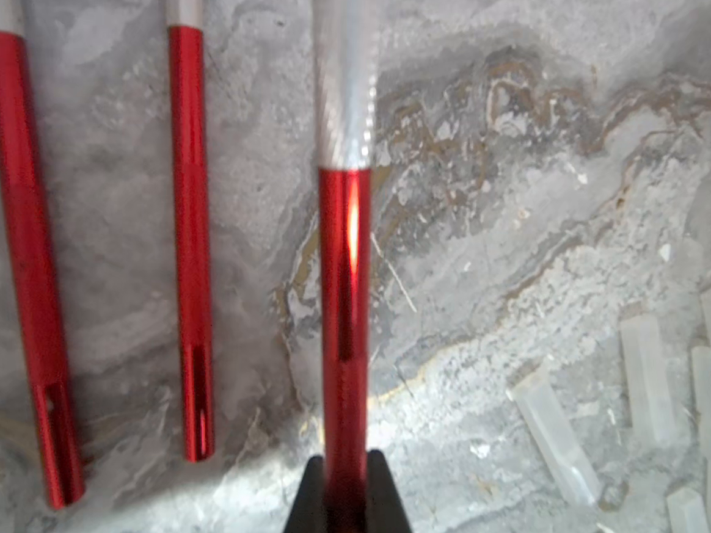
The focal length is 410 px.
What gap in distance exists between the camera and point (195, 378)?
98 mm

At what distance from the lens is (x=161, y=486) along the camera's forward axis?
0.346 ft

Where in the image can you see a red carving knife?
[344,254]

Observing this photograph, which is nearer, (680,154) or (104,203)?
(104,203)

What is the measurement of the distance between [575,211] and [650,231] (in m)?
0.034

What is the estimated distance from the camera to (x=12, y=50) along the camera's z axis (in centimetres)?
7.8

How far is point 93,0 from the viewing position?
8.6cm

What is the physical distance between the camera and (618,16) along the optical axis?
130mm

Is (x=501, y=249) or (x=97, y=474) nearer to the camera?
(x=97, y=474)

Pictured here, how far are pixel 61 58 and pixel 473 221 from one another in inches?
4.35

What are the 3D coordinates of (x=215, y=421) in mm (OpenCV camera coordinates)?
(-36, 37, 107)

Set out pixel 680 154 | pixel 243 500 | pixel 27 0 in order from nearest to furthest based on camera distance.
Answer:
pixel 27 0 < pixel 243 500 < pixel 680 154

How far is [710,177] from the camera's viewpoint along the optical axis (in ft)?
0.499

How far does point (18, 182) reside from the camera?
0.266 feet

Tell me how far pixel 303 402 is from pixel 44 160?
0.083 metres

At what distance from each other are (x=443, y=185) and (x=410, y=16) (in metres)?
0.044

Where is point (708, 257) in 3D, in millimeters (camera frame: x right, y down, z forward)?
(132, -4, 157)

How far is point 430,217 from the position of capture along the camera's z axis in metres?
0.119
